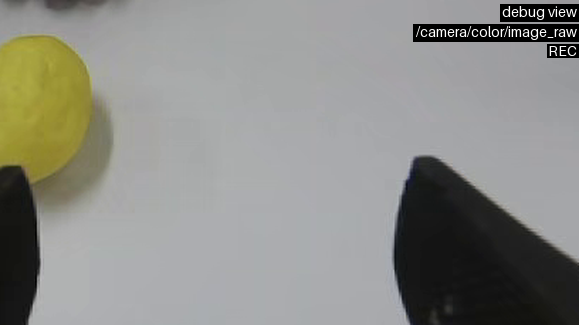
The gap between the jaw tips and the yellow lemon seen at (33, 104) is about 9.1 in.
